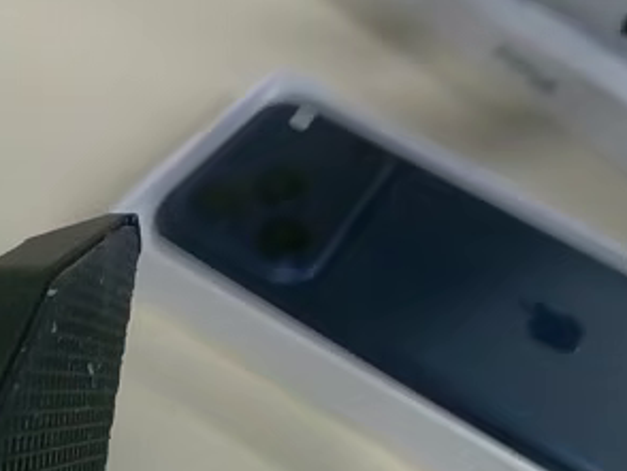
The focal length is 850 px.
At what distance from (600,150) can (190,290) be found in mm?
179

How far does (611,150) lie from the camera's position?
0.312 metres

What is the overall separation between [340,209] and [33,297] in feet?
0.511

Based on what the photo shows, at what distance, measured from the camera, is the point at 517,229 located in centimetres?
24.0

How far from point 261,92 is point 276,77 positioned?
0.67 inches

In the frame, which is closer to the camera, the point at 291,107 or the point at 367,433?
the point at 367,433

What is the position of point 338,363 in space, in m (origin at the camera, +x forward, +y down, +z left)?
(0.195, 0.029, -0.006)

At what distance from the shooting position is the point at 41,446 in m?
0.072

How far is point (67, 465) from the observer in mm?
78

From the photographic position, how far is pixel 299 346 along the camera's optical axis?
0.197 meters

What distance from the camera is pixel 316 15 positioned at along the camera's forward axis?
31.9 centimetres

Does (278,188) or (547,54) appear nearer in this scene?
(278,188)

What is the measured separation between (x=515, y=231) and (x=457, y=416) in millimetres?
67

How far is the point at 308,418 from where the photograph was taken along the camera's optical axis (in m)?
0.196

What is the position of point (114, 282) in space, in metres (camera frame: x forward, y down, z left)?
(0.093, 0.005, 0.022)

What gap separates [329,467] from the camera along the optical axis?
189 millimetres

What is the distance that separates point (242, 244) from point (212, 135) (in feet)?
0.137

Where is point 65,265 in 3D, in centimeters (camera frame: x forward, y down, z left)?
(7.9, 0.3, 2.3)

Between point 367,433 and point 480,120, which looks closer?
point 367,433

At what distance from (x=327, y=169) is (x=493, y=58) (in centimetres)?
12.4

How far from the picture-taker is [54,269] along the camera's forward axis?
0.253 ft
